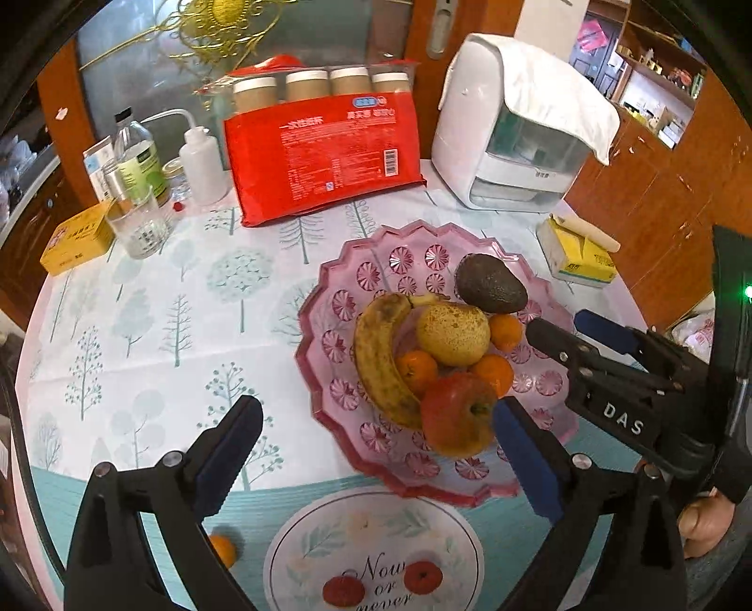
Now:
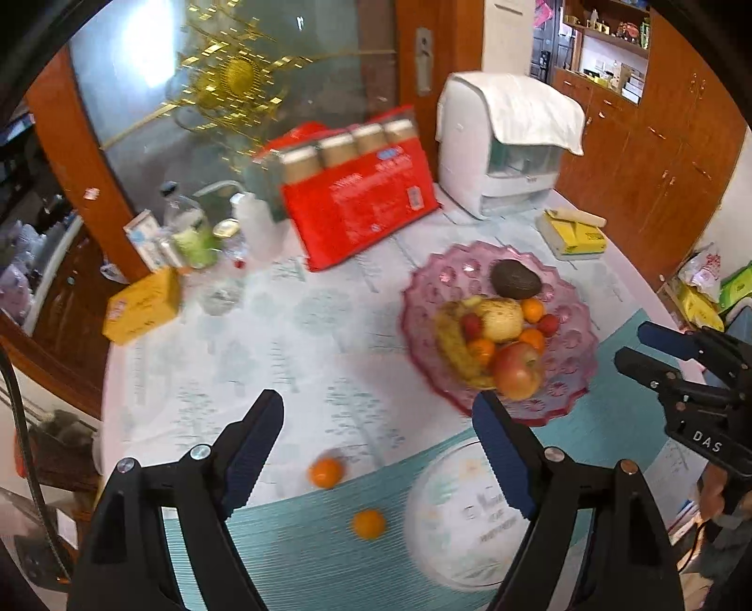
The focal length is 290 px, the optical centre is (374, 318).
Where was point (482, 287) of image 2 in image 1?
[445, 285]
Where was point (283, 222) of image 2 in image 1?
hidden
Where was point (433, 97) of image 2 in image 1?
[445, 60]
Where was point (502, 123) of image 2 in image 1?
[517, 90]
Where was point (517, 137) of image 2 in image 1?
[534, 114]
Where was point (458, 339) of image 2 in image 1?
[384, 348]
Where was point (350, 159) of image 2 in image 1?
[316, 98]
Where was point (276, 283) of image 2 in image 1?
[205, 233]
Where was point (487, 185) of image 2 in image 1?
[484, 165]
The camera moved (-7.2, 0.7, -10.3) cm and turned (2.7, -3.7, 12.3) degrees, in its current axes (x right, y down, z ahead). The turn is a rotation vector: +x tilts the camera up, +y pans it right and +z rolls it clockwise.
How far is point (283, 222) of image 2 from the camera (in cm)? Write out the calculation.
In image 1: hidden, so can't triangulate
Depth by eye ≈ 57.6 cm
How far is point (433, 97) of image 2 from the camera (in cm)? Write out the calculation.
In image 1: (445, 60)
Lens distortion: too large to triangulate
Depth by eye ≈ 47.0 cm
